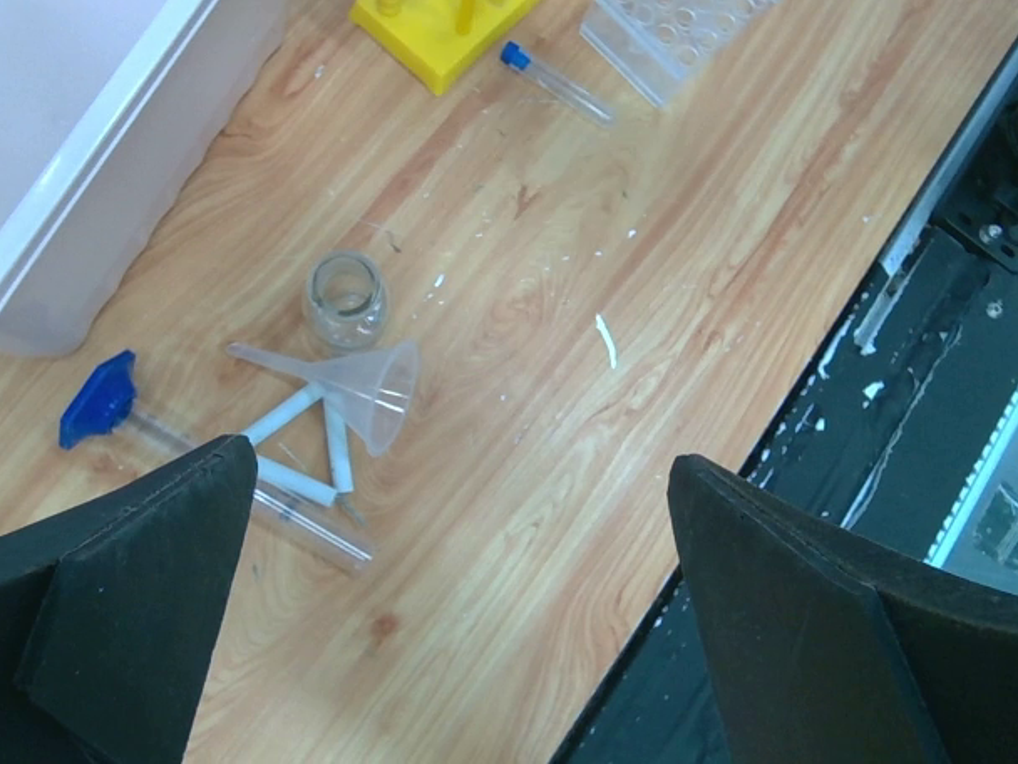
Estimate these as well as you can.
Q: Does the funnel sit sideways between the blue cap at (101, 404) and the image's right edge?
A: yes
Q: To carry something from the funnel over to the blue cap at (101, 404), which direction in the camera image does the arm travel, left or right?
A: left
